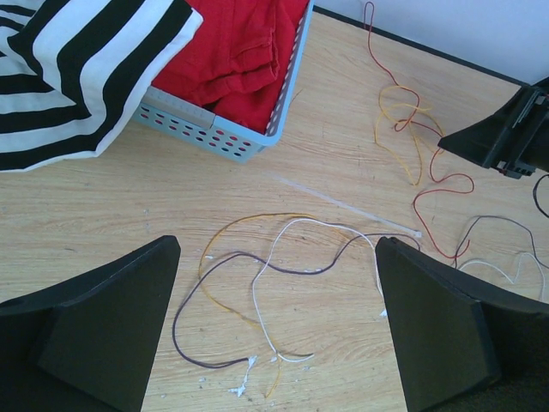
**So how far away from us is the spot at (325, 120) in this picture, in centimeters? No need to be exact.**
47 cm.

**From the camera, how far is the spot at (191, 194), in centimeters? No need to be exact.**
36 cm.

**The spot at (50, 107) is how far from the camera, in centimeters? No need to be exact.**
32 cm.

**How far back from the lens is the spot at (213, 90), in centimeters? No need to be exact.**
36 cm.

**How far is the spot at (109, 323) from me, looking through this camera, in centimeters? No need to be exact.**
9 cm.

**What distance is the spot at (419, 50) from the camera at, in centimeters? No need to be exact.**
61 cm.

**what depth is the spot at (483, 193) at
(Unit: centimeters) No need to be exact.**
57 cm.

